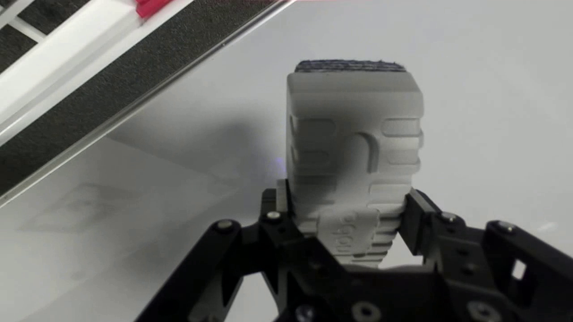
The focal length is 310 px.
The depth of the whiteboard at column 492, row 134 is 0.50 metres.
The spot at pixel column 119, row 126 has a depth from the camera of 0.53 metres.
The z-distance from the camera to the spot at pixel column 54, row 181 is 0.54 metres.
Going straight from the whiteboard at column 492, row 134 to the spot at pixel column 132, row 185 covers 0.61 metres.
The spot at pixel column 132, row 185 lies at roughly 0.53 metres from the camera.
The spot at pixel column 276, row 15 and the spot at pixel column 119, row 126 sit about 0.32 metres from each other.
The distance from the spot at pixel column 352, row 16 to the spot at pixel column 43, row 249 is 0.68 metres.
